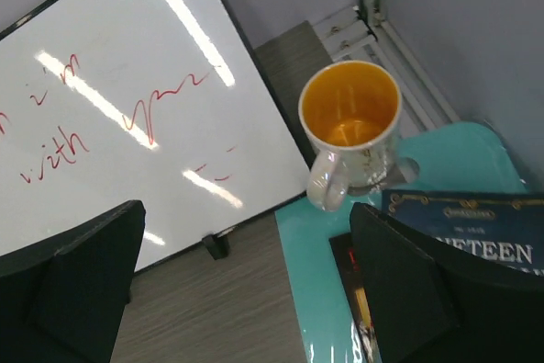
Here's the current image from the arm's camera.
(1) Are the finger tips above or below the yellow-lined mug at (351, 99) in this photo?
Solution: In the photo, the finger tips are below the yellow-lined mug at (351, 99).
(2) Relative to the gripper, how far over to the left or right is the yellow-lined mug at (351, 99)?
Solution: 10.5 cm right, roughly.
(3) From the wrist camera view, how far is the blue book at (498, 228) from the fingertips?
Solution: It measures 26.3 cm.
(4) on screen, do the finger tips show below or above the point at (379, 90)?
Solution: In the 2D image, the finger tips are below the point at (379, 90).
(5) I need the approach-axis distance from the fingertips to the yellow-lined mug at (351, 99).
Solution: About 21.0 cm.
